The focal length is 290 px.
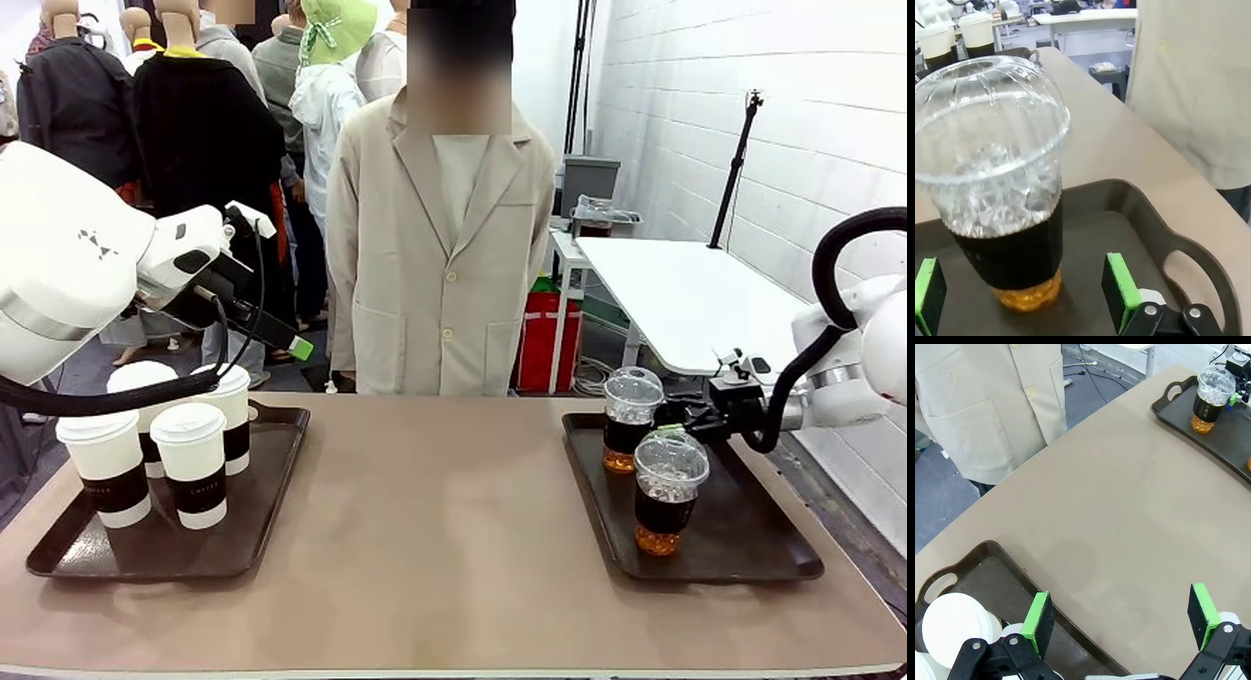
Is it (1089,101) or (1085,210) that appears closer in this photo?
(1085,210)

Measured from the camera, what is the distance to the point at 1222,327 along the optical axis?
18.3cm

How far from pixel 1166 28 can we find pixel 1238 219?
31.3 cm

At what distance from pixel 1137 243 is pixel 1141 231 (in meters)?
0.011

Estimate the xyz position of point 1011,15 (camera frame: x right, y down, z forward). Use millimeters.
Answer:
(-585, -1329, 2195)

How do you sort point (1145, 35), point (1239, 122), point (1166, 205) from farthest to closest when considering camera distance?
point (1145, 35), point (1239, 122), point (1166, 205)

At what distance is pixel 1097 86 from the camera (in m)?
0.603

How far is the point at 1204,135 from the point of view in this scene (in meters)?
0.457

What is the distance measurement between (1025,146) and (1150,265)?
0.572 feet

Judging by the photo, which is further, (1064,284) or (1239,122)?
(1239,122)

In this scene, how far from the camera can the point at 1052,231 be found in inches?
6.22

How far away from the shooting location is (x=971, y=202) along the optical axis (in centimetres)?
12.0

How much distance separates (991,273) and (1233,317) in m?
0.169

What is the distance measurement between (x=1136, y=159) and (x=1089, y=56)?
4.221 metres

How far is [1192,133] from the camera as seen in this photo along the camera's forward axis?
469 mm

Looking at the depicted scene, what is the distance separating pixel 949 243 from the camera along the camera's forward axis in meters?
0.261

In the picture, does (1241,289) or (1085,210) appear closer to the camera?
(1241,289)

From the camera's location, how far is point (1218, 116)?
426mm

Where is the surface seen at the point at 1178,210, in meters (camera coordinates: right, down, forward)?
(0.103, 0.045, 0.295)

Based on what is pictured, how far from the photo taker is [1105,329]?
0.195 m

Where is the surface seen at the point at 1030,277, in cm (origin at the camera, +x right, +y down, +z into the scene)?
(-3.2, 6.9, 16.8)

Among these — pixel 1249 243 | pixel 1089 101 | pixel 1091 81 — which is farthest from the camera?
pixel 1091 81

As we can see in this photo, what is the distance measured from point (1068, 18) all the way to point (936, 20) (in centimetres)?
121.4
